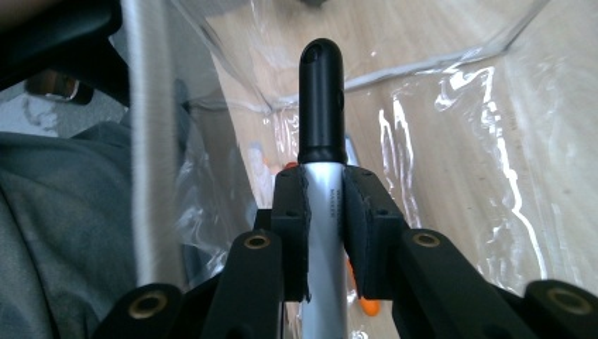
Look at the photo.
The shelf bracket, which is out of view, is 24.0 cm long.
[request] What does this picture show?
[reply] A black gripper holds a silver, pen-like object with a black end above a clear plastic container, with a person's clothed leg visible at the left.
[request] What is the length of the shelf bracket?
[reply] The shelf bracket is 24.0 cm long.
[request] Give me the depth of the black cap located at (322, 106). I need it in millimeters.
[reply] 95 mm
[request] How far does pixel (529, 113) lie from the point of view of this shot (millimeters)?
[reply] 236 mm
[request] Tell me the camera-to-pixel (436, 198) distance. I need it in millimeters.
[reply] 244 mm
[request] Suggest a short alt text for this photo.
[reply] Gripper holding a black-tipped silver object
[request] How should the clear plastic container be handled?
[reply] Gently, by its edges
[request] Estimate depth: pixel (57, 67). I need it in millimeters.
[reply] 385 mm
